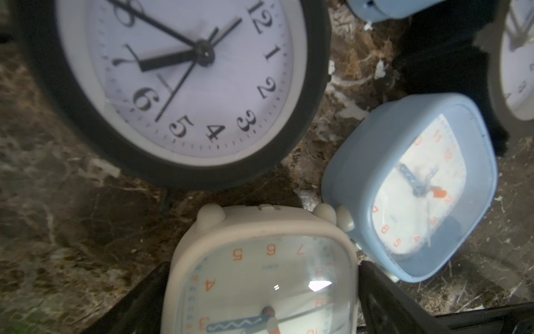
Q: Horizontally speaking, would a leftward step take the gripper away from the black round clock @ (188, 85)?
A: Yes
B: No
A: B
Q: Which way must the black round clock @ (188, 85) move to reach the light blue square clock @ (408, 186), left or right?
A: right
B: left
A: A
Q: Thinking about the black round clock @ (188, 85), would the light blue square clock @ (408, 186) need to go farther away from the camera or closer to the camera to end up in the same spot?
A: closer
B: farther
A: A
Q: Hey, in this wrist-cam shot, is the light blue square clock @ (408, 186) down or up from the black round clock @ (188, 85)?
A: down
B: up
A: A
